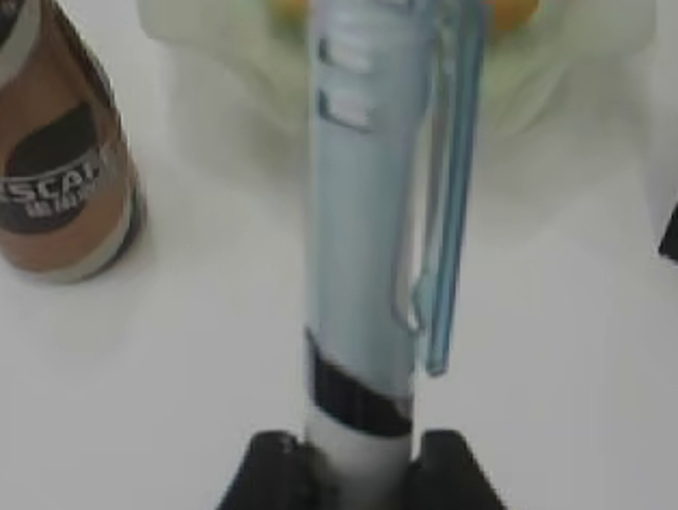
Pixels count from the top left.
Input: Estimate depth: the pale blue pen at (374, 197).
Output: 0.095 m.
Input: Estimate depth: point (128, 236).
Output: 0.409 m.
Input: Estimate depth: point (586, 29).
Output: 0.446 m.
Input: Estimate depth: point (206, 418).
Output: 0.377 m.
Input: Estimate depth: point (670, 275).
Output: 0.405 m.
